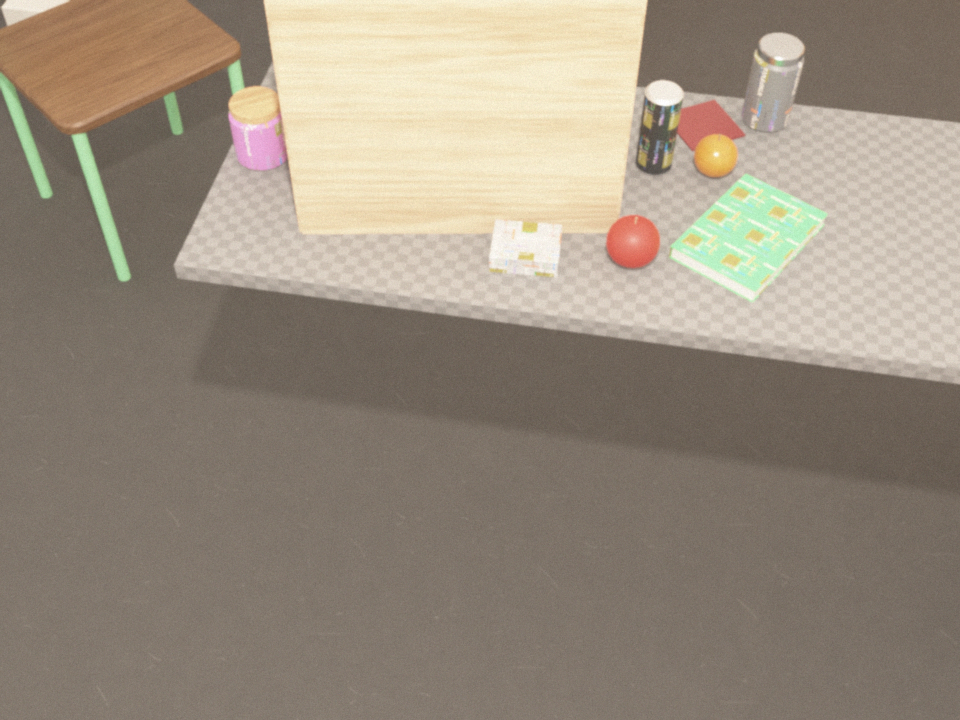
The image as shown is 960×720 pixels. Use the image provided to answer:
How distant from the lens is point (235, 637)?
2181 mm

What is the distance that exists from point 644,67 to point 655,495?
143.5 cm

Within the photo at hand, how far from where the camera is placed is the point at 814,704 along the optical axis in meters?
2.10

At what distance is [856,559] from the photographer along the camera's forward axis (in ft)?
7.53

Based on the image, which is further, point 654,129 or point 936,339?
point 654,129

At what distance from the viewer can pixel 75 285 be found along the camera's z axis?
275.7 centimetres

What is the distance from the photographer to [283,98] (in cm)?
145.8

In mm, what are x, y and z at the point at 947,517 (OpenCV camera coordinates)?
(932, 314, 2357)

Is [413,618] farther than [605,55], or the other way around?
[413,618]

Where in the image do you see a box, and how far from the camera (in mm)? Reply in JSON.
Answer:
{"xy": [525, 248], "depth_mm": 1577}

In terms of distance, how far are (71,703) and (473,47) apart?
1398 millimetres

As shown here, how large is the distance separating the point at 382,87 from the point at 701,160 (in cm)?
49.8

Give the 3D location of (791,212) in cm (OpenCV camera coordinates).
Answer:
(43.1, -20.4, 163.7)

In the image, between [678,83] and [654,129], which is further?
[678,83]

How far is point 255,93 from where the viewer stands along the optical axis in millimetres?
1677

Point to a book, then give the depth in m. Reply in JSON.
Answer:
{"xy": [748, 237], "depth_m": 1.604}

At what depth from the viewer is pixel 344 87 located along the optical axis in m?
1.45

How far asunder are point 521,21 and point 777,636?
1315 mm

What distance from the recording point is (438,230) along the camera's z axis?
1632mm
